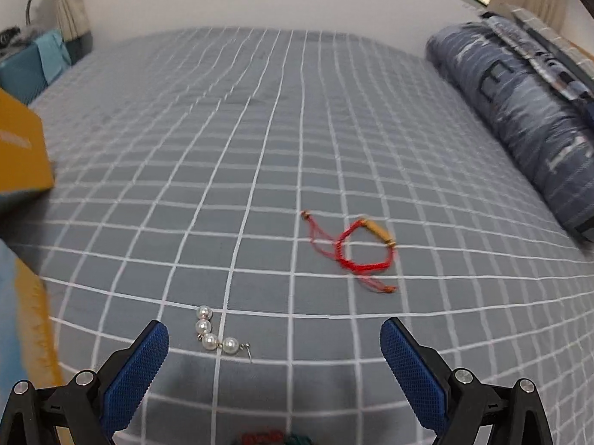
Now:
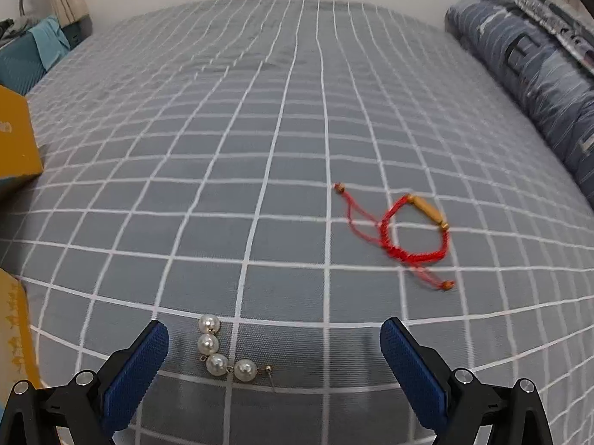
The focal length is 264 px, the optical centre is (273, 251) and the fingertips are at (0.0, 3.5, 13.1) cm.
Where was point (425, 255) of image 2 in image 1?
[370, 266]
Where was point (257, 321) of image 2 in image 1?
[239, 311]
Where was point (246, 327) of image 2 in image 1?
[231, 316]
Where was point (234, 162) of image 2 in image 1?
[224, 191]
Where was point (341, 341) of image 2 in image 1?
[302, 327]
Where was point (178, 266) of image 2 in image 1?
[180, 271]
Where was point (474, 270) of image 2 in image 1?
[417, 278]
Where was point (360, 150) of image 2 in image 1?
[327, 181]
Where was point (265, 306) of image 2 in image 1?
[246, 301]
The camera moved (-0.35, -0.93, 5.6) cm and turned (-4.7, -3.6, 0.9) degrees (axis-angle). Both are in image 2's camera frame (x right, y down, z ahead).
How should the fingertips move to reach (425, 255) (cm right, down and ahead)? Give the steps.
Same point in image 1: (370, 266)
Lens distortion: too large to triangulate
Depth ≈ 15.4 cm
Right of the camera ≈ 10.0 cm
Down from the camera ≈ 0.2 cm
Offset = (right, down, depth) − fingertips = (10.0, 0.2, 15.4) − (0.0, 3.5, 13.1) = (10.0, -3.3, 2.3) cm
Between the fingers? no
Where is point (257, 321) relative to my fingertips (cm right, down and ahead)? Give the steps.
Same point in image 1: (239, 311)
Lens distortion: small
With the camera's turn undone = (239, 311) rotated by (4.7, 3.6, -0.9) degrees = (257, 289)
Parallax in y = 289 − 321 = -32 px
Pixels from centre = 289 − 251 = 38 px
Depth = (focal length × move down − pixels from centre × move ahead) ÷ parallax = (264 × (-0.93) − 38 × 5.6) ÷ (-32) = (-245.52 − 212.8) ÷ (-32) = -458.32 ÷ (-32) = 14.3 cm
Right of the camera = (x − centre x) × depth ÷ focal length = (257 − 273) × 14.3 ÷ 264 = -0.9 cm
Down from the camera = (y − centre y) × depth ÷ focal length = (321 − 251) × 14.3 ÷ 264 = 3.8 cm
Offset = (right, down, depth) − fingertips = (-0.9, 3.8, 14.3) − (0.0, 3.5, 13.1) = (-0.9, 0.3, 1.2) cm
Between the fingers? maybe
